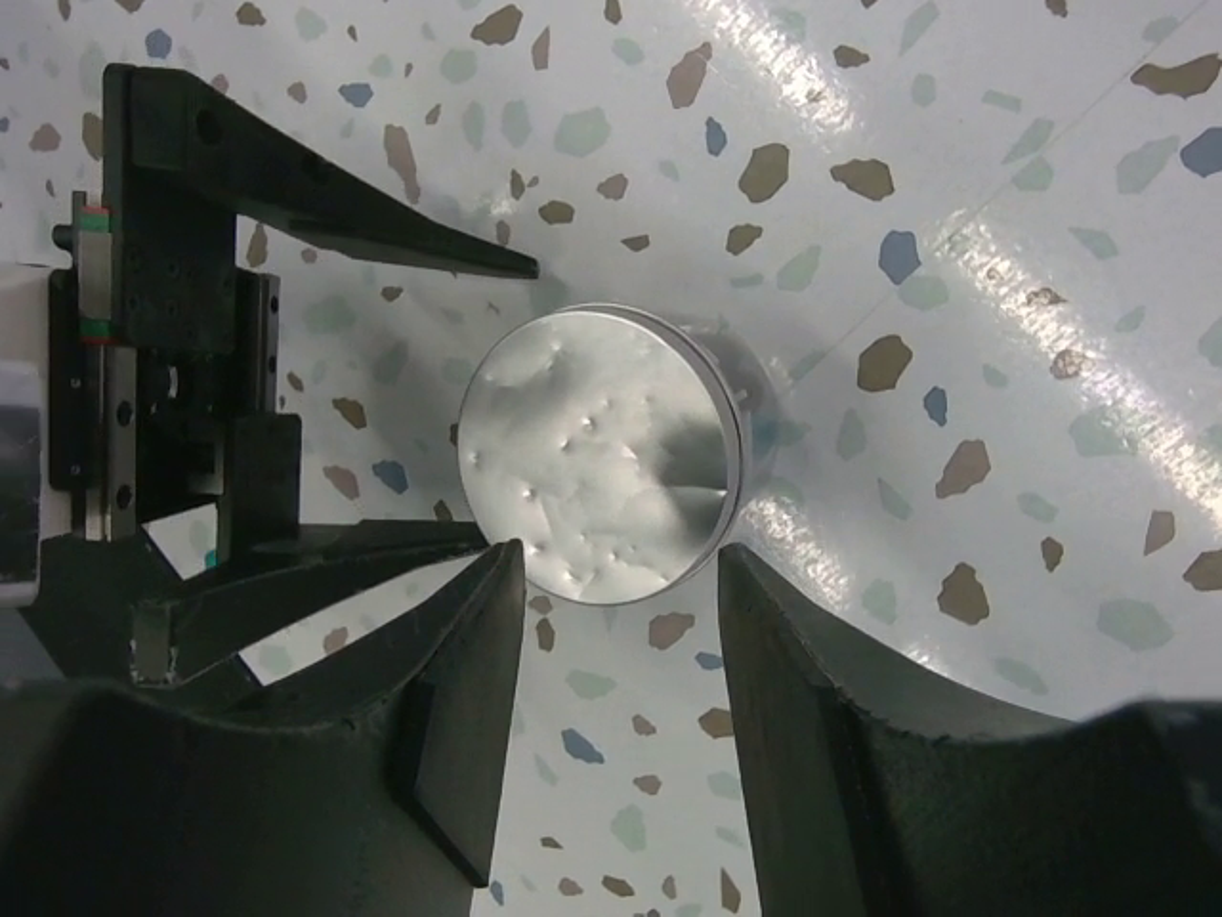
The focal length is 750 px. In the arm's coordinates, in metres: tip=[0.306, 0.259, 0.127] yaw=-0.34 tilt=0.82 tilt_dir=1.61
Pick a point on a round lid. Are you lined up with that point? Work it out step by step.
Round lid: at (596, 425)
Where the gripper would land, going straight down: (690, 515)
Error right in the picture ~ -0.025 m
Error up in the picture ~ 0.023 m
Picture right, in the arm's axes = (cos(yaw), sin(yaw)) = (cos(-0.34), sin(-0.34)) = (0.943, -0.333)
Picture up, in the arm's axes = (-sin(yaw), cos(yaw)) = (0.333, 0.943)
Move = error right * picture right + error up * picture up = -0.025 * (0.943, -0.333) + 0.023 * (0.333, 0.943) = (-0.016, 0.030) m
Target = tip + move = (0.306, 0.259) + (-0.016, 0.030) = (0.290, 0.289) m
Length of the move = sqrt((-0.016)**2 + 0.030**2) = 0.034 m
Lined up (within 0.02 m)? 0.034 >= 0.02, so no
